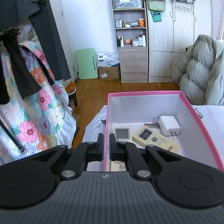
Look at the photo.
the grey-green puffer jacket near (207, 72) further from lens than the warm brown wooden plank floor near (96, 89)
Return a boolean.

False

Which one is deeper in the image, the light wood wardrobe near (179, 38) or the mint-green folding board near (87, 63)?

The mint-green folding board

What's the distance to the floral quilt near (34, 120) from the camera position, in cm? No need to be exact.

71 cm

How far back from the surface at (21, 119) is the surface at (62, 58) along the optical axis, in cm? No need to be exact.

18 cm

